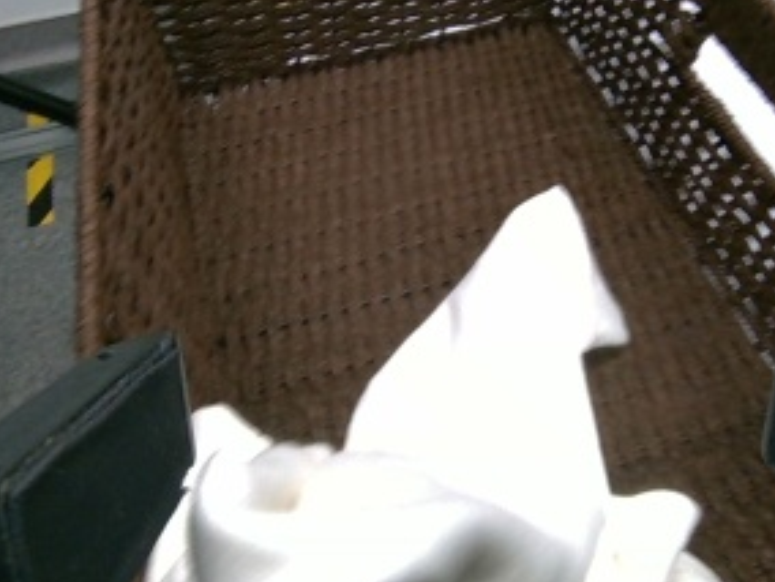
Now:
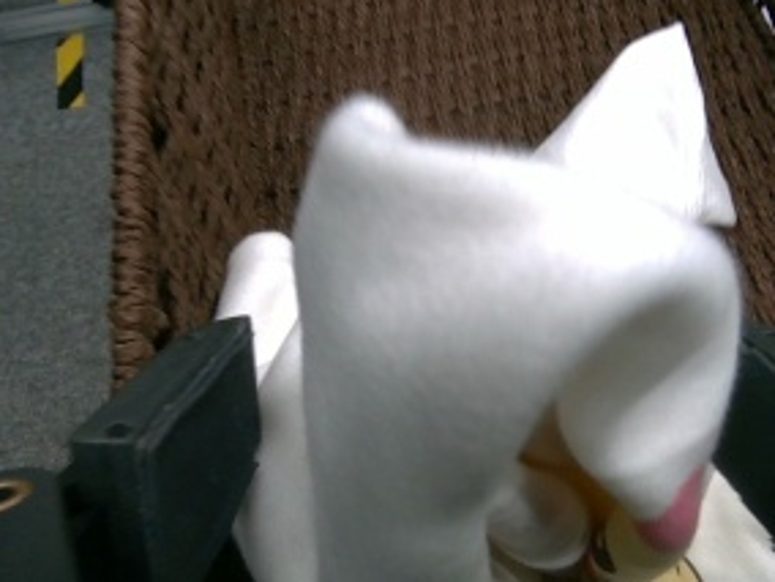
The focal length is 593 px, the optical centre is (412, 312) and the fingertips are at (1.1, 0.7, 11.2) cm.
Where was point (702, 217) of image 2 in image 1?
[595, 342]
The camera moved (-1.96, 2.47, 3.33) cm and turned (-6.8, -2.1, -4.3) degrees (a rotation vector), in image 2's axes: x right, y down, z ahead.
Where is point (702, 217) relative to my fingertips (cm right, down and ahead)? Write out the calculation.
In image 1: (595, 342)
Lens distortion: small
Corrected for the turn = (595, 342) rotated by (6.8, 2.1, 4.3) degrees = (619, 286)
Parallax in x = 619 - 702 = -83 px
Pixels from centre = 619 - 412 = 207 px
Depth = (focal length · move right - pixels from centre · move ahead) / parallax = (593 · (-1.96) - 207 · 3.33) / (-83) = (-1162.28 - 689.31) / (-83) = -1851.59 / (-83) = 22.3 cm
Right of the camera = (x - centre x) · depth / focal length = (702 - 412) · 22.3 / 593 = 10.9 cm
Down from the camera = (y - centre y) · depth / focal length = (217 - 312) · 22.3 / 593 = -3.6 cm
Offset = (right, down, depth) - fingertips = (10.9, -3.6, 22.3) - (1.1, 0.7, 11.2) = (9.8, -4.3, 11.1) cm
Between the fingers? no
